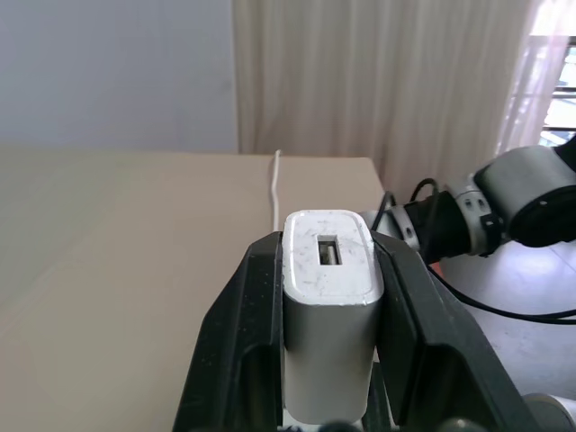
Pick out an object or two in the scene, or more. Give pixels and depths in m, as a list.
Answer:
- white charger (329, 296): 0.073 m

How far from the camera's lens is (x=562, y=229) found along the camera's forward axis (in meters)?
0.271

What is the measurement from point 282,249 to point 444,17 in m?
1.584

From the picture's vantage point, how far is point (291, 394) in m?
0.091

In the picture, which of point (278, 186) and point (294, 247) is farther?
point (278, 186)

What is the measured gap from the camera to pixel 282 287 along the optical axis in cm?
7.3

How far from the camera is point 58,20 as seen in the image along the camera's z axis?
2.771ft

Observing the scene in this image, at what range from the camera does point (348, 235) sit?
0.090 meters

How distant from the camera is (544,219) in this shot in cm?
26.8

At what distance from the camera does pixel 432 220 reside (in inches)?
11.81

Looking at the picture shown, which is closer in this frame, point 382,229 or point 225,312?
point 225,312

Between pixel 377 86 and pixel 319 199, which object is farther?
pixel 377 86

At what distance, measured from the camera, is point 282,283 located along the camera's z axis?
7.5 cm

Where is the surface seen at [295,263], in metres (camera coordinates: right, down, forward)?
(0.002, 0.010, 0.081)

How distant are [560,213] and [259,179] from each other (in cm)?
43.4

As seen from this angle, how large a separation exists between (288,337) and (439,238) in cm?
25.9

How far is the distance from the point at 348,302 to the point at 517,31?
1701 mm

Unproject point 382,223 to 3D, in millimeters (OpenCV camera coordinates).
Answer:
(83, 5, 310)
